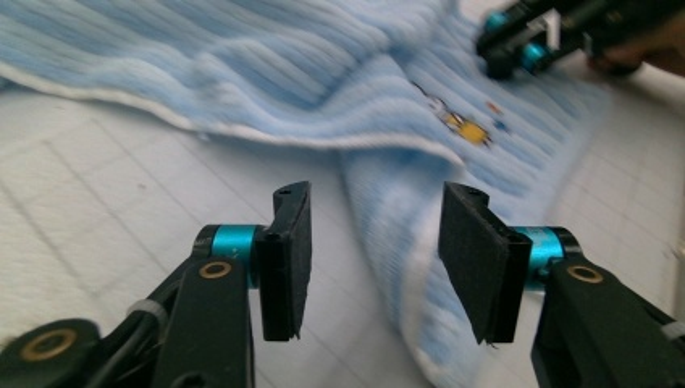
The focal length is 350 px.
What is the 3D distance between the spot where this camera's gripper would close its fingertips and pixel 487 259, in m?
0.04

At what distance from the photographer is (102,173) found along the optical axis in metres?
0.14

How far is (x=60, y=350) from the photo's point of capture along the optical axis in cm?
5.0

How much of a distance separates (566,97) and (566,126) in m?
0.04

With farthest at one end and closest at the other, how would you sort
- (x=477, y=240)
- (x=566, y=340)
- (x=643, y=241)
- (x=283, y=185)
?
(x=643, y=241), (x=283, y=185), (x=477, y=240), (x=566, y=340)

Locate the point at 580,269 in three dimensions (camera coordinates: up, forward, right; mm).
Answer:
(-15, 68, 47)

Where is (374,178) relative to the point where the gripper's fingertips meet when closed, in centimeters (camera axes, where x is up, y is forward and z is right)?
(1.4, 4.4, 0.4)

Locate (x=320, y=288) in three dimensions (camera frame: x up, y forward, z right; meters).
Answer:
(-0.035, 0.130, -0.008)

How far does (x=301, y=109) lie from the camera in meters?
0.18

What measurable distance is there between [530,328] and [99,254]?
6.07 inches

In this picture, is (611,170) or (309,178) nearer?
(309,178)

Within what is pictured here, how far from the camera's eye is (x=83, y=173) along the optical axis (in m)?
0.14

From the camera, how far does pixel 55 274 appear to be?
114mm

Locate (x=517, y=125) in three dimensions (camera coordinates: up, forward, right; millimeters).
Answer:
(43, 219, 110)

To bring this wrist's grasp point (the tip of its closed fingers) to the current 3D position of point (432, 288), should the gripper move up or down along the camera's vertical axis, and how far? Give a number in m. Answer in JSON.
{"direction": "down", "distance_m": 0.026}

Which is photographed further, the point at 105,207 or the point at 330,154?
the point at 330,154

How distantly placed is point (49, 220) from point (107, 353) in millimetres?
98

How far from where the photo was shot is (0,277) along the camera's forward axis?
0.11 metres

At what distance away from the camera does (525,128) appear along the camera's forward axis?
21.8 cm

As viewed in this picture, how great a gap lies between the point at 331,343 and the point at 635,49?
0.29m

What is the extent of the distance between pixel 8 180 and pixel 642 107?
38.7 centimetres

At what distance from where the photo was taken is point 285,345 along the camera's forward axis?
0.12 meters

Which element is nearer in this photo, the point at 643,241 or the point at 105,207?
the point at 105,207

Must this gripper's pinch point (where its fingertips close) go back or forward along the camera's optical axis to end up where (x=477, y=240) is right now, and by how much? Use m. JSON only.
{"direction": "back", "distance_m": 0.031}

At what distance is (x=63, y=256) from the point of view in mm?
118

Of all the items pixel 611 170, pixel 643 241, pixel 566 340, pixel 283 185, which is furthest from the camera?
pixel 611 170

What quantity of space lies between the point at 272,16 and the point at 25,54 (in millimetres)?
120
